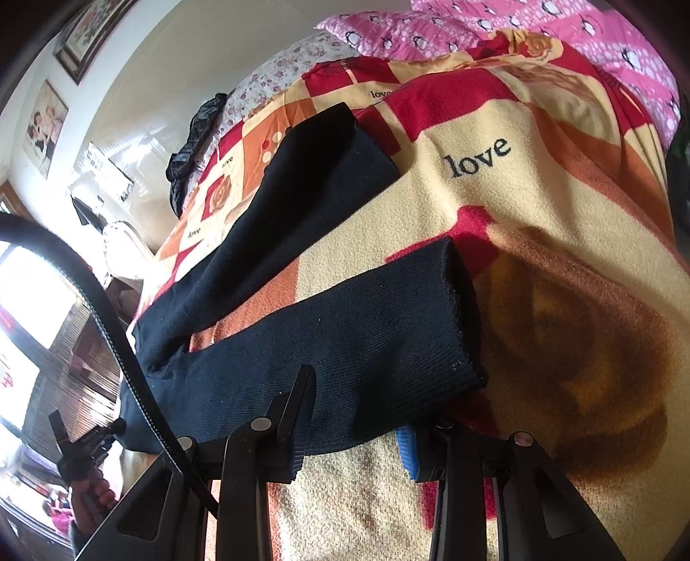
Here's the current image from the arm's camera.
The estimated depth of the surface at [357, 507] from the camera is 9cm.
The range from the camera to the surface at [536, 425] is 7cm.
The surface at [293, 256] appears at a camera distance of 24cm.
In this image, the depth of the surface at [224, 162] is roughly 73cm.
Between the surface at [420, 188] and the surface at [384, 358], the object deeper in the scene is the surface at [420, 188].
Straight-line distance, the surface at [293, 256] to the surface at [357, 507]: 20cm.
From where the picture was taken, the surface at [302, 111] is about 59cm away.
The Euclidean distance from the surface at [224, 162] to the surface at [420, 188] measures 81cm.
